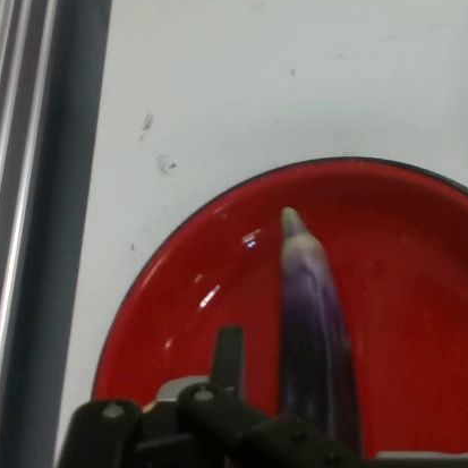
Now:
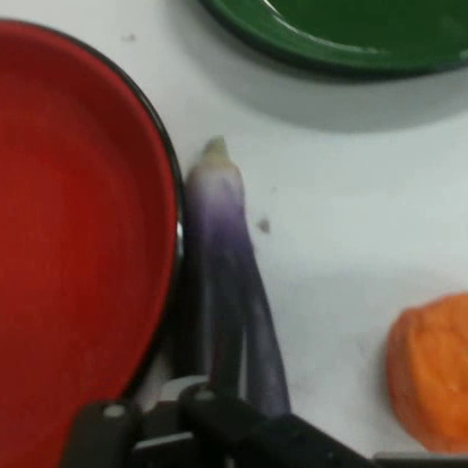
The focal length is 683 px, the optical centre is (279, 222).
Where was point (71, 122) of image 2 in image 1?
[434, 256]
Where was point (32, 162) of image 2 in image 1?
[396, 298]
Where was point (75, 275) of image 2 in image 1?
[461, 423]
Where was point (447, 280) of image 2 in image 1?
out of view
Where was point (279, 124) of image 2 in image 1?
out of view
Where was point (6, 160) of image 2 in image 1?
[369, 295]
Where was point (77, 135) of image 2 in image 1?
[442, 270]
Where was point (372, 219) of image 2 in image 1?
out of view
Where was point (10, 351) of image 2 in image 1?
out of view
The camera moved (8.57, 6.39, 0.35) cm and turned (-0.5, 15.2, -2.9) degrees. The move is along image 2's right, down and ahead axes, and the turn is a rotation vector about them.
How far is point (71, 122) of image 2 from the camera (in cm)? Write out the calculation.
Match in image 1: (434, 256)
Lens distortion: small
With the camera's turn undone = (434, 256) rotated by (0.5, -15.2, 2.9) degrees = (249, 252)
Disparity in x = 249 − 71 = 178 px
Pixels from centre = 249 − 279 = -30 px
Depth = (focal length × move right − pixels from centre × move ahead) ÷ disparity = (683 × 8.57 − (-30) × 0.35) ÷ 178 = (5853.31 − (-10.5)) ÷ 178 = 5863.81 ÷ 178 = 32.9 cm
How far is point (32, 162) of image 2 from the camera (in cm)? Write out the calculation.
Match in image 1: (396, 298)
Lens distortion: small
With the camera's turn undone = (396, 298) rotated by (0.5, -15.2, 2.9) degrees = (210, 292)
Disparity in x = 210 − 32 = 178 px
Pixels from centre = 210 − 279 = -69 px
Depth = (focal length × move right − pixels from centre × move ahead) ÷ disparity = (683 × 8.57 − (-69) × 0.35) ÷ 178 = (5853.31 − (-24.15)) ÷ 178 = 5877.46 ÷ 178 = 33.0 cm
